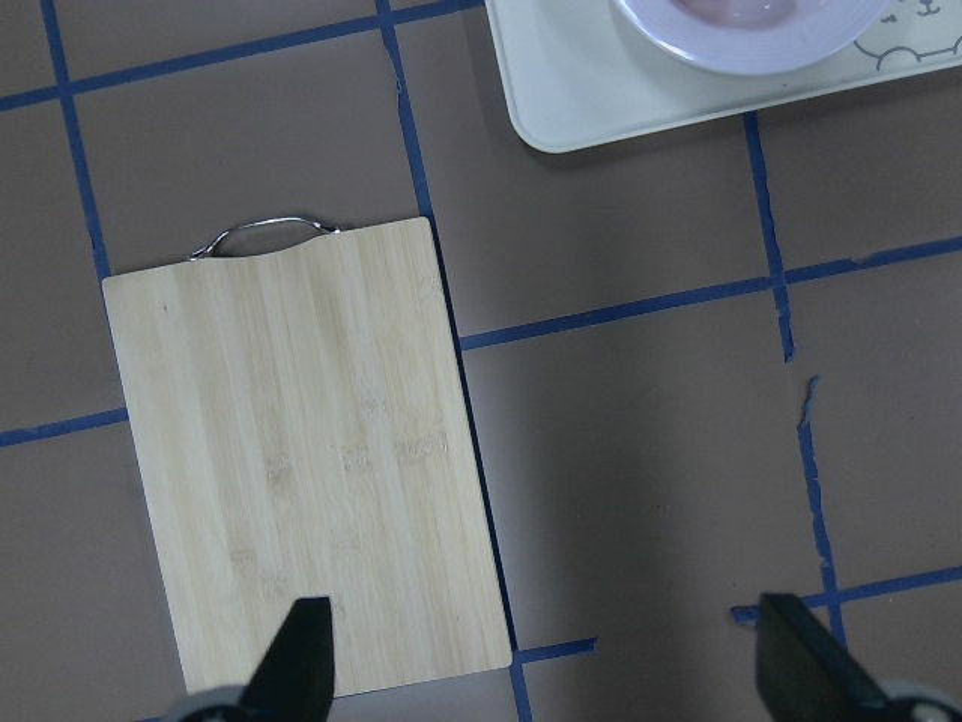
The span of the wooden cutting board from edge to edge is 24 cm.
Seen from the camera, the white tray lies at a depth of 50 cm.
